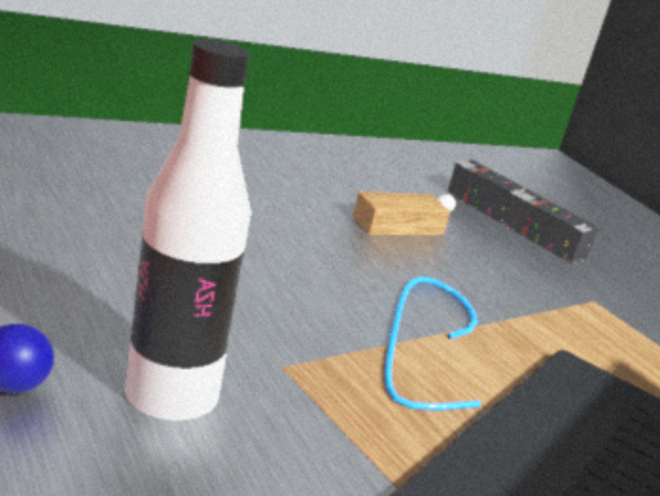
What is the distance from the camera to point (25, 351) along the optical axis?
52.9 cm

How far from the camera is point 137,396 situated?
55.4cm

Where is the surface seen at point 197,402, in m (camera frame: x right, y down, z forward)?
(-0.084, 0.099, 0.555)

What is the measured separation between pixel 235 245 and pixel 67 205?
1.101 feet

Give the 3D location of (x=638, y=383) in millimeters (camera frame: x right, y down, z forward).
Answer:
(269, 117, 715)

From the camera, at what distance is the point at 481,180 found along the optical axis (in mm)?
1004

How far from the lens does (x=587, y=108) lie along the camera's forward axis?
129.9 centimetres

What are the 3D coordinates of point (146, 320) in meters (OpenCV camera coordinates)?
(-0.110, 0.045, 0.530)

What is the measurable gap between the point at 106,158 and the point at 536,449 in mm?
550

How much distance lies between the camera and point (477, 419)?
618mm

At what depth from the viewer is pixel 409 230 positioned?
900 millimetres

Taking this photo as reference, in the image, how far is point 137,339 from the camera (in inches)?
21.33

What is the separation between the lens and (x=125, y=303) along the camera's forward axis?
0.669 m

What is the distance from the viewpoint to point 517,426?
1.963 feet
